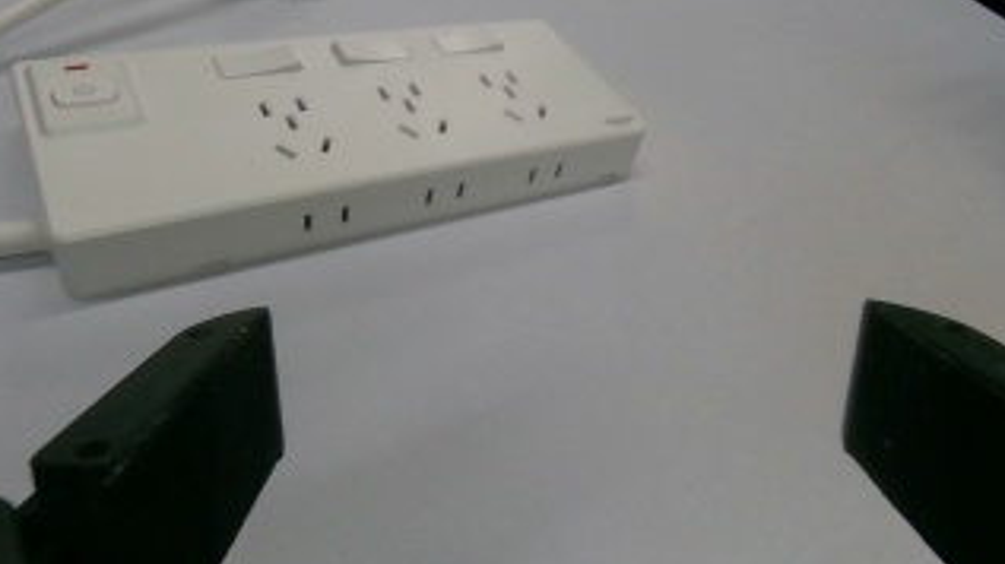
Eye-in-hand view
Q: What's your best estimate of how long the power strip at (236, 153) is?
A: 209 millimetres
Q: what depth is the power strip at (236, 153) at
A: 219 millimetres
